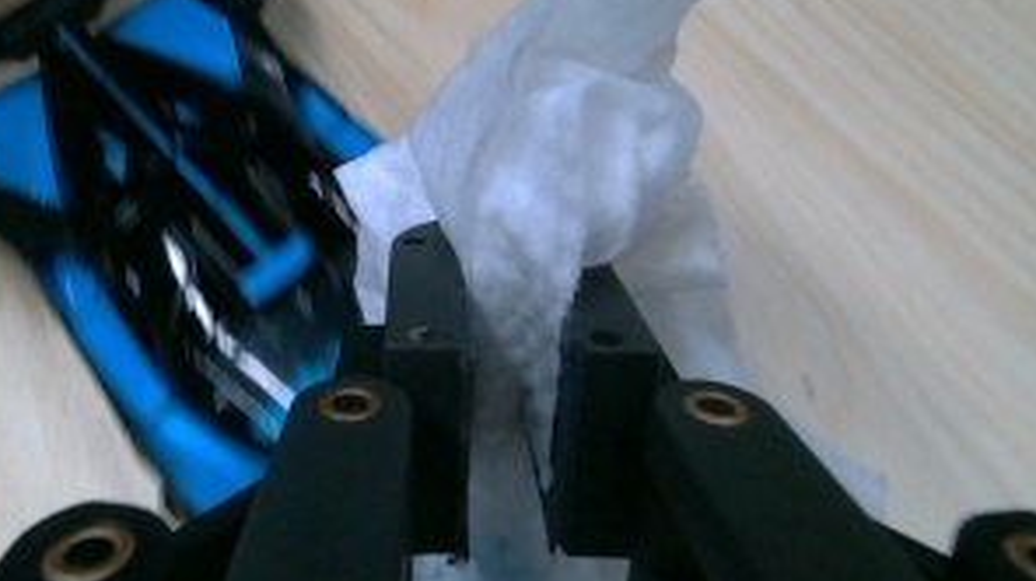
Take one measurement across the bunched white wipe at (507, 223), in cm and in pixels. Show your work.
Physical span ≈ 4.9 cm
Edge pixels: (360, 219), (717, 230)
Span in pixels = √((717 - 360)² + (230 - 219)²) = 357 px
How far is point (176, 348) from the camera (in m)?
0.12
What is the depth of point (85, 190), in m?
0.14
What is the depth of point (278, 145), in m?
0.14
